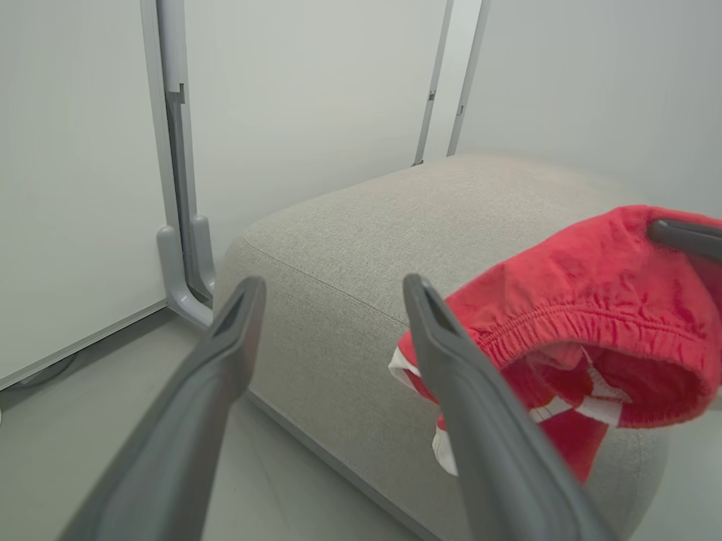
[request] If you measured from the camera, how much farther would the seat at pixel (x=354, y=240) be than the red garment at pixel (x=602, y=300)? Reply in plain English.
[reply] The seat at pixel (x=354, y=240) sits 315 mm further back.
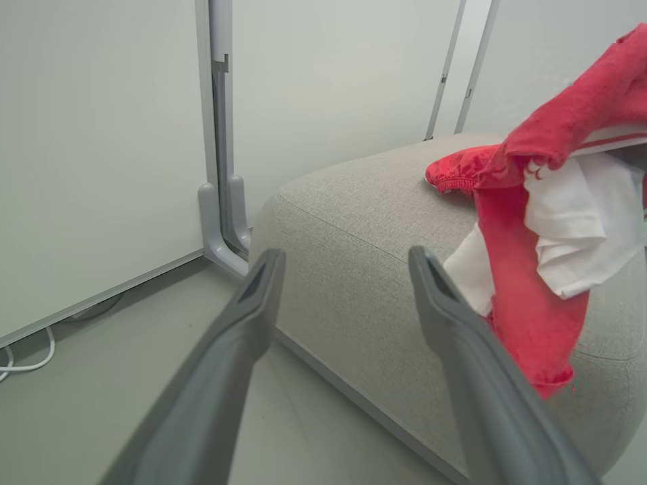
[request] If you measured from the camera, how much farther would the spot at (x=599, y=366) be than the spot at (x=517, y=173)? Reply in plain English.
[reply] The spot at (x=599, y=366) sits 88 mm further back.
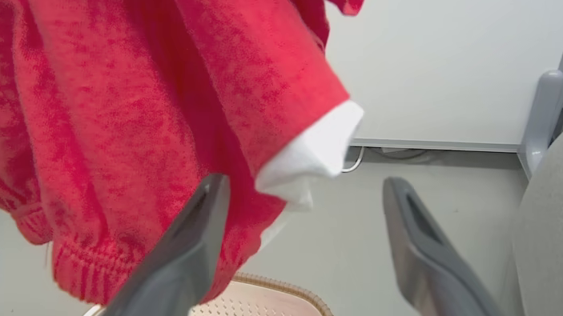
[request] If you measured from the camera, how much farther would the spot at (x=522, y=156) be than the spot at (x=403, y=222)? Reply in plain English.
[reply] The spot at (x=522, y=156) sits 657 mm further back.
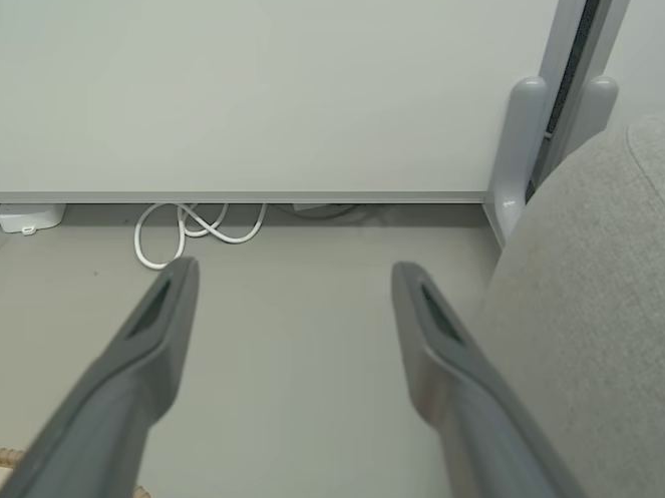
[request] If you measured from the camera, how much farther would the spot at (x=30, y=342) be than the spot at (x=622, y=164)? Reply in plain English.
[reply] The spot at (x=30, y=342) sits 295 mm further back.
